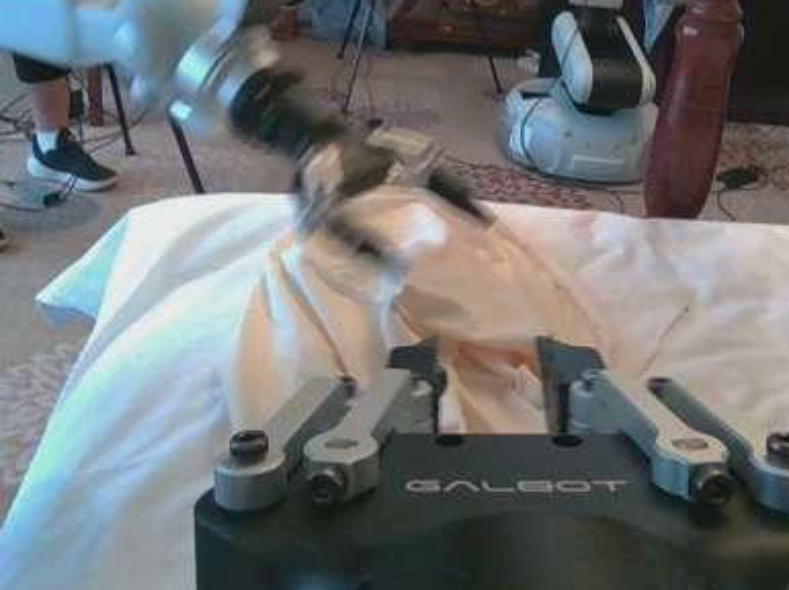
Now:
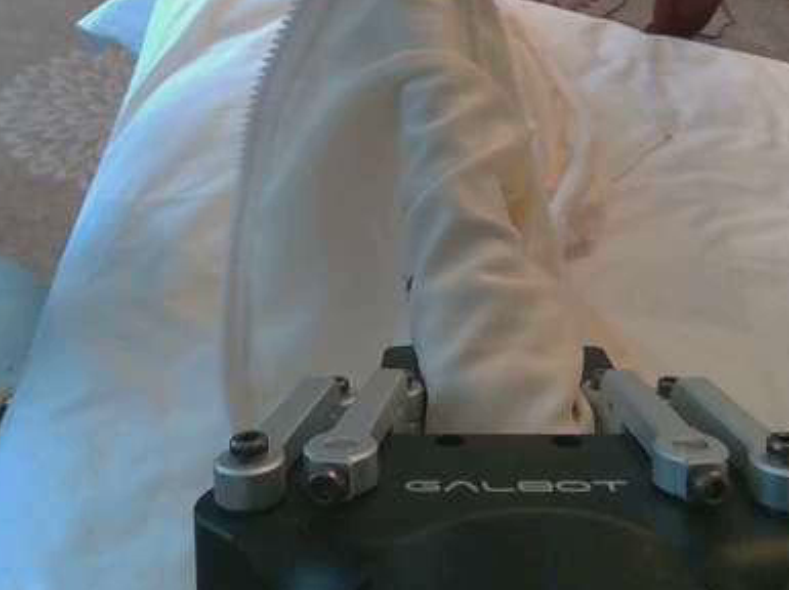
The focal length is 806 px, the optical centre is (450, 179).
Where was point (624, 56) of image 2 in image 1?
[621, 242]
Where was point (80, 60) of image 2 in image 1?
[65, 353]
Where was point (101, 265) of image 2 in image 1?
[25, 562]
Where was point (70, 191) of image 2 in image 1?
hidden
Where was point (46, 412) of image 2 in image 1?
out of view
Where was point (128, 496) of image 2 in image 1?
out of view
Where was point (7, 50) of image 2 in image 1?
out of view
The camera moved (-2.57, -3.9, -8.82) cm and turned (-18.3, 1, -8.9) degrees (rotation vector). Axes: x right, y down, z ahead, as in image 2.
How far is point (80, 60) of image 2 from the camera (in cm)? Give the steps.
Match in image 1: (65, 353)
Lens distortion: small
Corrected for the turn = (65, 353) rotated by (18.3, -1, 8.9) degrees = (47, 31)
Parallax in x = 47 - 80 = -33 px
Pixels from centre = 47 - 450 = -403 px
Depth = (focal length × move right - pixels from centre × move ahead) / parallax = (806 × (-2.57) - (-403) × (-8.82)) / (-33) = (-2071.42 - 3554.46) / (-33) = -5625.88 / (-33) = 170.5 cm
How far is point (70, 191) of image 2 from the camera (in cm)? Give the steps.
Match in image 1: hidden, so can't triangulate
Depth ≈ 142.6 cm
